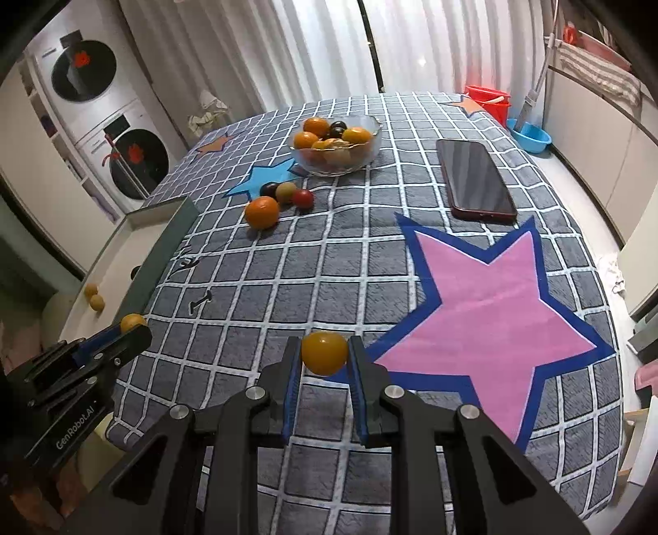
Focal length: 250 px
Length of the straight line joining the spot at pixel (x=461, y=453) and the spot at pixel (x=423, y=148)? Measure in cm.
36.0 cm
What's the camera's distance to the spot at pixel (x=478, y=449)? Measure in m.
0.046 m
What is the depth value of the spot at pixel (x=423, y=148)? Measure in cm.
30.2 cm
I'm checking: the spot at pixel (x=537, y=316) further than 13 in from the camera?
no
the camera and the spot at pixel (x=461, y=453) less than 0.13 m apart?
yes
